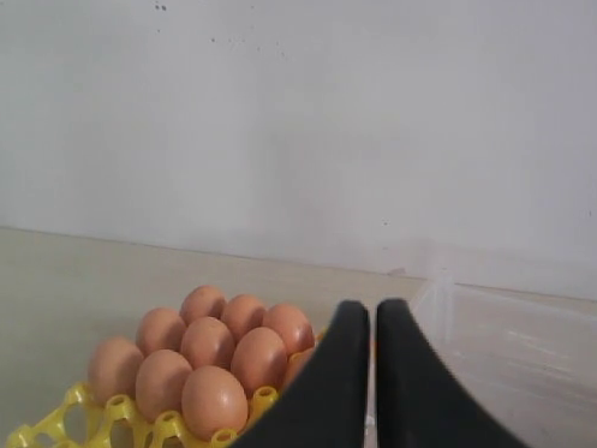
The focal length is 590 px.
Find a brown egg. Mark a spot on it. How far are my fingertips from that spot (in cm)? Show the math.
Where the fingertips would meet: at (375, 339), depth ≈ 12.0 cm
Brown egg: at (214, 402), depth ≈ 41.8 cm
Forward = object depth - fingertip depth = 41.8 - 12.0 = 29.8 cm
Right of the fingertips ≈ -11.4 cm
Down from the fingertips ≈ 12.3 cm
Distance = √(forward² + right² + down²) = √(29.8² + (-11.4)² + 12.3²) = 34.2 cm
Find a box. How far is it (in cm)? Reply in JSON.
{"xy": [547, 369], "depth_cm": 54.9}
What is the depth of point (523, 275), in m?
0.688
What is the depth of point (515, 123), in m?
0.625
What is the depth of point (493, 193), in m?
0.662
